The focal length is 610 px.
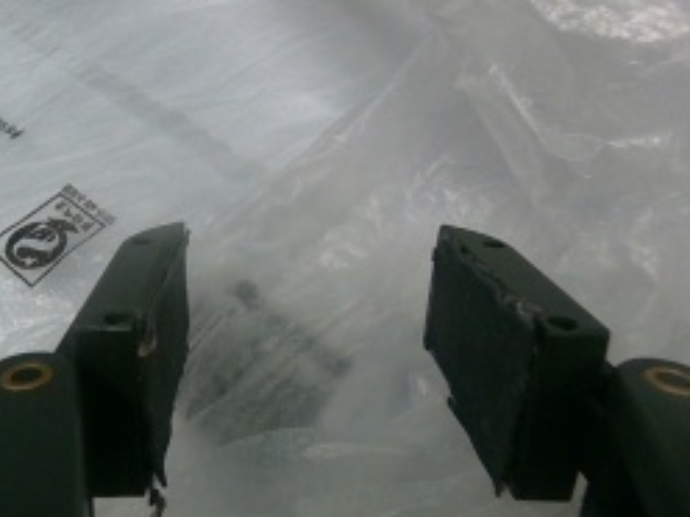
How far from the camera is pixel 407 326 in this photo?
122mm

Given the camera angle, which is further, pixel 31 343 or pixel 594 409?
pixel 31 343

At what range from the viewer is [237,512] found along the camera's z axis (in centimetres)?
10.9

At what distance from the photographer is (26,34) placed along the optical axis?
157mm

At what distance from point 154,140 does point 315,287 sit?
57 millimetres

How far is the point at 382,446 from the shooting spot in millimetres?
106

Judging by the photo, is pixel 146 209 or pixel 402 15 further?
pixel 402 15

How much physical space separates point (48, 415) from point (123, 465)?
0.057 feet

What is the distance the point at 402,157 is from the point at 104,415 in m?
0.10

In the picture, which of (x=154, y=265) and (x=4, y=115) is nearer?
(x=154, y=265)

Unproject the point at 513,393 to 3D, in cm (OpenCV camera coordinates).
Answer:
(2.0, 1.6, 7.7)

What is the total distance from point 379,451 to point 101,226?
0.252 feet

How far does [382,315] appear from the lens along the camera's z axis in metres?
0.13

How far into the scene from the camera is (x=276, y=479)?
0.369ft

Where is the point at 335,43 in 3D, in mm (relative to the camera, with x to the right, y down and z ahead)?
(-3, -63, 176)

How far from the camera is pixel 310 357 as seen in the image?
4.89 inches

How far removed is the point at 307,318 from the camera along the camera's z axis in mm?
127
